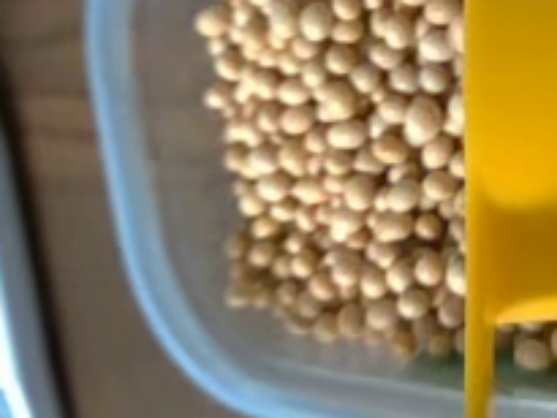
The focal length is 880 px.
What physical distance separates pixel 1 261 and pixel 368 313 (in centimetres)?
20.3

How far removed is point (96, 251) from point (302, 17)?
0.596 feet

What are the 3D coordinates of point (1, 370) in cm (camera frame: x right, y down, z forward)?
(-10.2, 6.2, 36.3)

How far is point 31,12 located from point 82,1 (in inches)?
1.15

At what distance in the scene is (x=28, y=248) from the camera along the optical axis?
14.56 inches

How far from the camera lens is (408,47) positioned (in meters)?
0.172

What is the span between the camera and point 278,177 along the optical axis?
20.3 cm

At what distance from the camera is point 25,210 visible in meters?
0.365

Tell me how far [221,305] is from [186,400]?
0.433 ft

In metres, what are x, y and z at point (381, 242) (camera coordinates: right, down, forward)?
(0.022, 0.007, 0.185)

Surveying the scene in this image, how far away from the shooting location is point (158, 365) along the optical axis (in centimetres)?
33.5

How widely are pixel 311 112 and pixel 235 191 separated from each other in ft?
0.103

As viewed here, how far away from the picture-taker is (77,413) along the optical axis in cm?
37.6

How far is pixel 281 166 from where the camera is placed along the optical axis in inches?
7.92

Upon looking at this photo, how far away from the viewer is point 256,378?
191mm

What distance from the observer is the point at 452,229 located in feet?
0.573

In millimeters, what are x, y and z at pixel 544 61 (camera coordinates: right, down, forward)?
(31, -17, 99)
